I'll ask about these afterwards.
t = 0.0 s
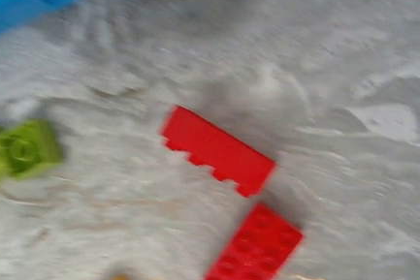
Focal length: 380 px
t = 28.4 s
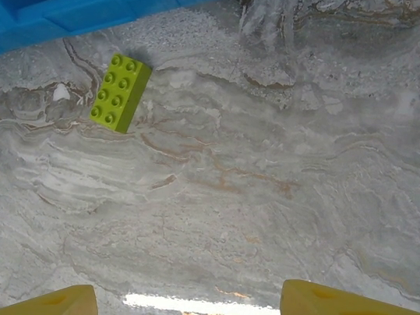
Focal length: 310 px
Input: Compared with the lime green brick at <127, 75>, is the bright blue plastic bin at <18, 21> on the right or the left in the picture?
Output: left
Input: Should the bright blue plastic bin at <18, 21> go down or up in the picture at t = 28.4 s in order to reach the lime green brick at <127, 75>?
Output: down
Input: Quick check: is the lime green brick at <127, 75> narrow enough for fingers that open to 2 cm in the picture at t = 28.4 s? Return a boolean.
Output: false
